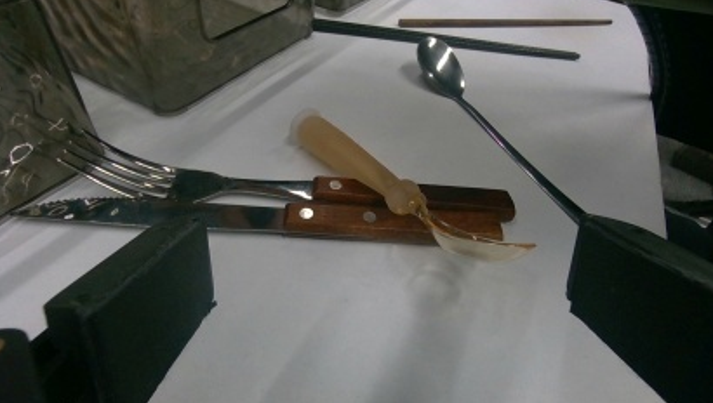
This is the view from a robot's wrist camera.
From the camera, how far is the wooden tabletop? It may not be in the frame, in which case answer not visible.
not visible
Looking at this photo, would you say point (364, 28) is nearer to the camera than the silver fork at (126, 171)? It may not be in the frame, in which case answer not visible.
no
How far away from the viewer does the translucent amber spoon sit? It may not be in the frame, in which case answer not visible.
17.4 cm
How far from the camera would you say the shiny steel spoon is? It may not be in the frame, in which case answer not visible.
26.4 cm
